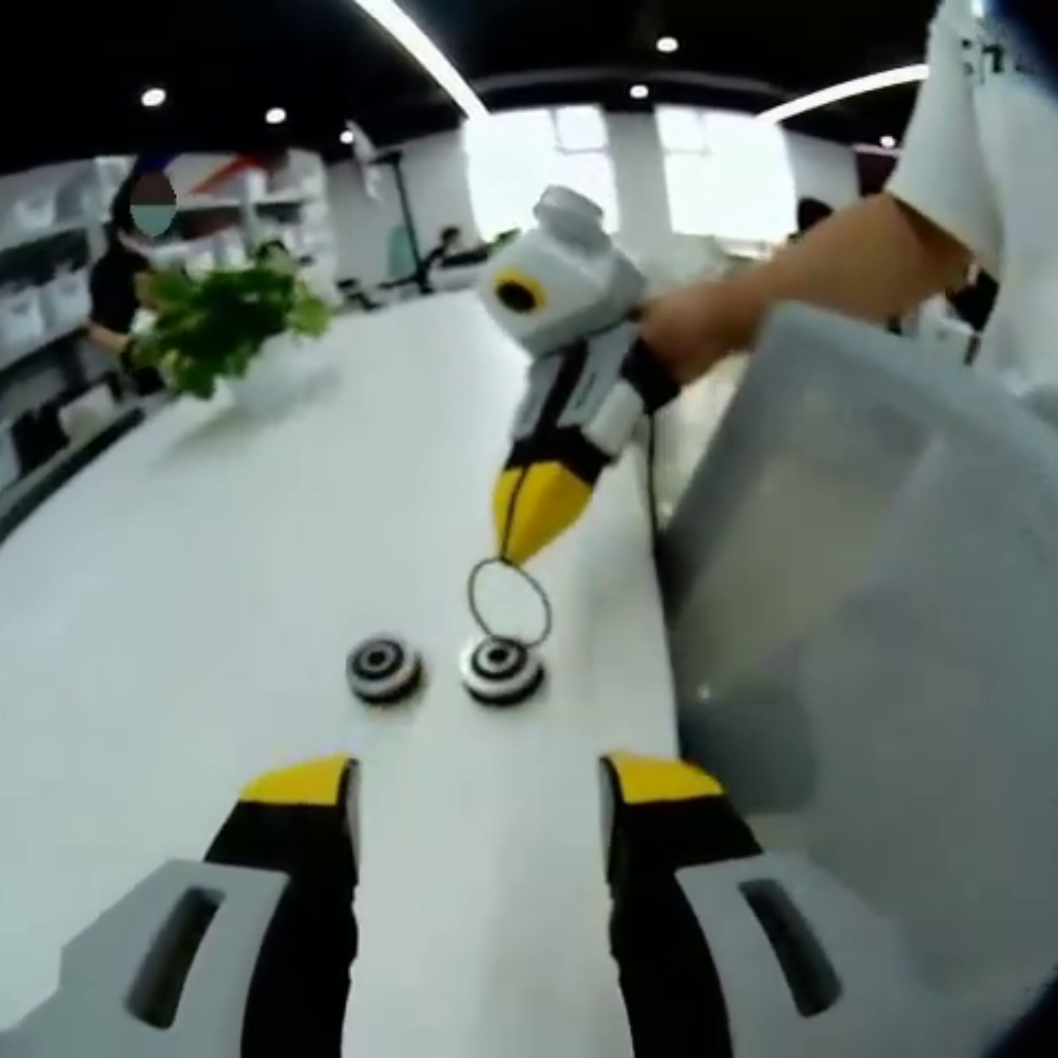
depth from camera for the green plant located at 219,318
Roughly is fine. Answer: 63 cm
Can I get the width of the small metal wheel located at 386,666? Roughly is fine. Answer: 4 cm
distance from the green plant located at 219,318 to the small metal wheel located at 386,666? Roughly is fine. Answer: 68 cm
